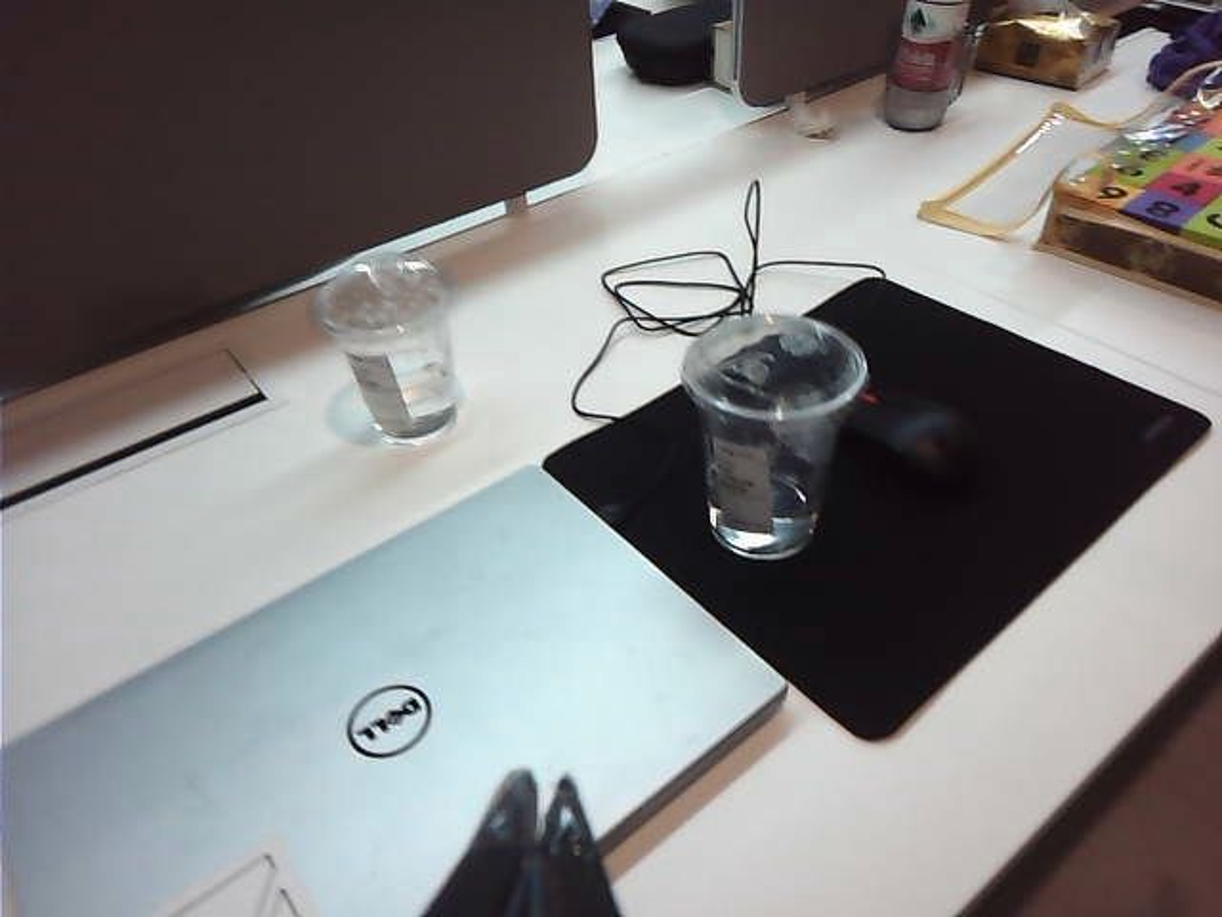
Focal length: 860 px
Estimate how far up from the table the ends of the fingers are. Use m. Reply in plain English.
The drop is 0.303 m.
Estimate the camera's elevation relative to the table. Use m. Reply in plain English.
The camera is at 0.394 m.
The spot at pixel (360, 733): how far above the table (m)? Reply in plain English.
Its height is 0.018 m.
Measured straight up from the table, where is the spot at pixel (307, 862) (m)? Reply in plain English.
It's 0.018 m up.
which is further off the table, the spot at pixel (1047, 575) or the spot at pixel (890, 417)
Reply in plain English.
It's the spot at pixel (890, 417).
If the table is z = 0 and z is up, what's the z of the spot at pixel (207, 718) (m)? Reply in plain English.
It's 0.018 m up.
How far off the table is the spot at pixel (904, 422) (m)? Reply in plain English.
It's 0.031 m up.
